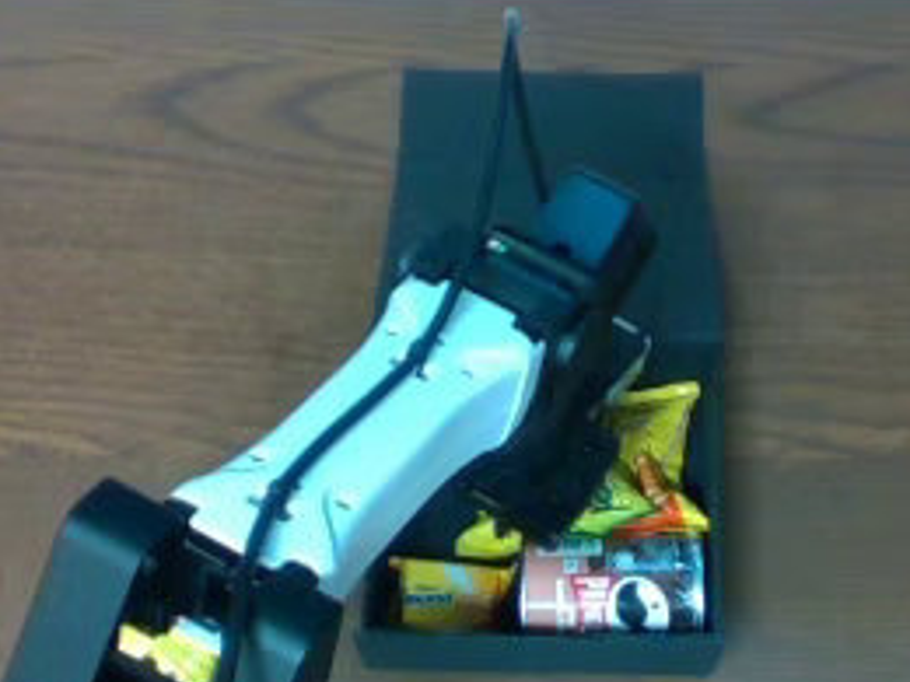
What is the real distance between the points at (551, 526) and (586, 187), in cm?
17.6
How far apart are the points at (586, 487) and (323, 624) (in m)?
0.345
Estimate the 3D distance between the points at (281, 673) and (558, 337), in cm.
21.8
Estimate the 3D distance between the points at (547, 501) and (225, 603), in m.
0.316
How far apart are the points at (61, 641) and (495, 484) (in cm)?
33.3
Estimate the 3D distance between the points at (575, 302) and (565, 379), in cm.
3.3
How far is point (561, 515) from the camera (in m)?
0.818
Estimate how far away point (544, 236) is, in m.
0.726
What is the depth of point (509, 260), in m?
0.659
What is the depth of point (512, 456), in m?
0.766
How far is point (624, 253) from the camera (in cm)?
74.8
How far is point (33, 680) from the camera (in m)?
0.515
